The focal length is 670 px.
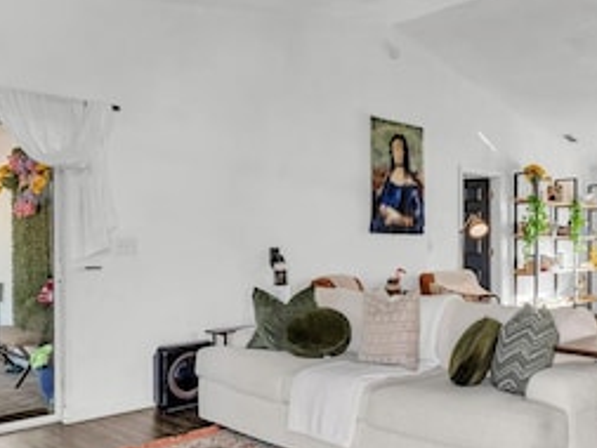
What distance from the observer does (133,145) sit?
17.5ft

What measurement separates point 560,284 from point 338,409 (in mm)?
6785

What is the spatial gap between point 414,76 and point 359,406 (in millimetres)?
4781

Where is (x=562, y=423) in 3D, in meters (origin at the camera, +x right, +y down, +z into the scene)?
(1.15, 0.86, 2.72)

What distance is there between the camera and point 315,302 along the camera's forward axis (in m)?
4.57

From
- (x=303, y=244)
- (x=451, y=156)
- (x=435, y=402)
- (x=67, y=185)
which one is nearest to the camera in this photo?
(x=435, y=402)

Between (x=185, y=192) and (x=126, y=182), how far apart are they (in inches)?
19.2

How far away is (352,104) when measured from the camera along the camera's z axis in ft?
22.2

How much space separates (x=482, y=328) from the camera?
10.7 ft

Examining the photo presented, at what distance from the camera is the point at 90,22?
5.17m

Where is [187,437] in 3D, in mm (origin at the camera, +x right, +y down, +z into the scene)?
(-668, 1364, 4402)

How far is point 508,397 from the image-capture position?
2.91 m

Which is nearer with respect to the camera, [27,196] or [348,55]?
[27,196]

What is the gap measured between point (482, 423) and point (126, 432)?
272 centimetres

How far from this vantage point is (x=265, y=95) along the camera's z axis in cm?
611

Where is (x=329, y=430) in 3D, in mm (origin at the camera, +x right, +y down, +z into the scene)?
(182, 1086, 3505)

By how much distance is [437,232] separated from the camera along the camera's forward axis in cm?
762

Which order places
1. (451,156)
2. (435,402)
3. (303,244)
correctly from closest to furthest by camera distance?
(435,402), (303,244), (451,156)

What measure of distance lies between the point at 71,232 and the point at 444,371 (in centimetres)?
286

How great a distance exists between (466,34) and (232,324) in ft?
12.0

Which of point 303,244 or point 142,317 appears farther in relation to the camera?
point 303,244

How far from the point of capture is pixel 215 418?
454 centimetres
